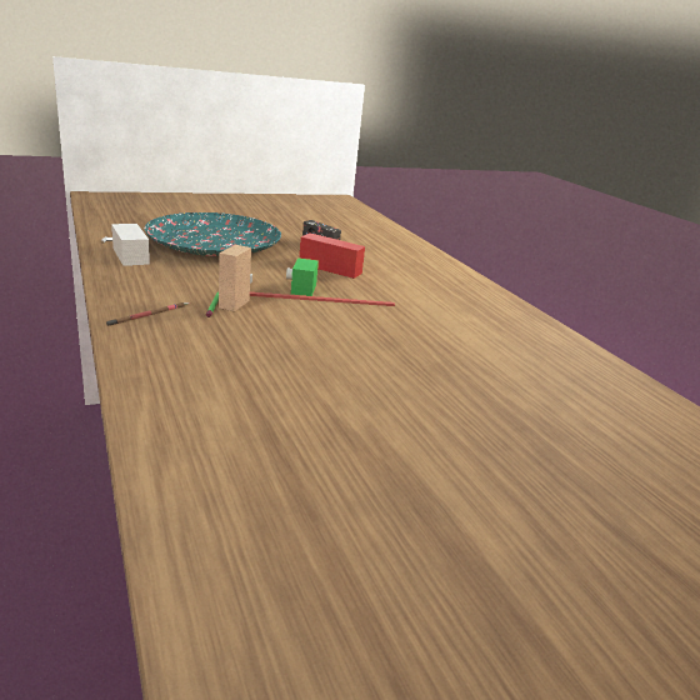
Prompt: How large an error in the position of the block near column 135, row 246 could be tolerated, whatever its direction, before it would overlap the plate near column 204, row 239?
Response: 1.6 centimetres

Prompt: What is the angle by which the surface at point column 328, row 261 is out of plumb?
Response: 0°

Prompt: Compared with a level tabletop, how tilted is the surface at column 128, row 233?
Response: 0°

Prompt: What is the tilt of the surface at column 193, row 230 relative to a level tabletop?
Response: 2°

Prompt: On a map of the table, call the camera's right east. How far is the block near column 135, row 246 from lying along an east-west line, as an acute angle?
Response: 62°

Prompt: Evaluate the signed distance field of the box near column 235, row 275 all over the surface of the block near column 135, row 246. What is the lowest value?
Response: 21.4 centimetres

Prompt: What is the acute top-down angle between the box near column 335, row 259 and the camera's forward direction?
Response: 67°

